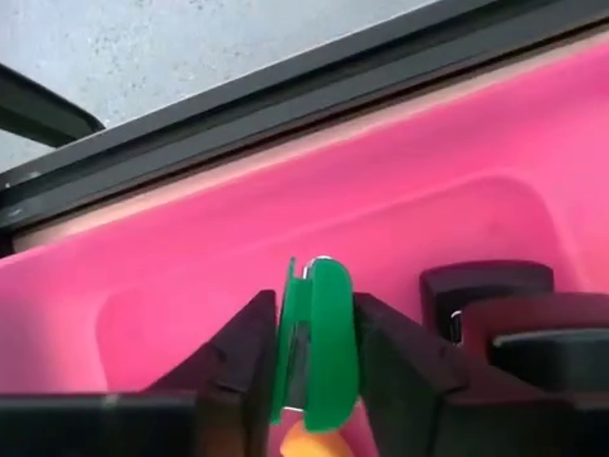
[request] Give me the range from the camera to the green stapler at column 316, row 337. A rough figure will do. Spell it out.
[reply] nine centimetres
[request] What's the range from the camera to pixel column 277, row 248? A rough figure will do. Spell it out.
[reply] fourteen centimetres
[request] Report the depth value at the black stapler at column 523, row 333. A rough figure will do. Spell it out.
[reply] eight centimetres
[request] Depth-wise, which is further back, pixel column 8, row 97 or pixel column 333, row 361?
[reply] pixel column 8, row 97
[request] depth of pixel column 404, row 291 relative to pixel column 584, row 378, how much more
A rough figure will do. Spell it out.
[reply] six centimetres
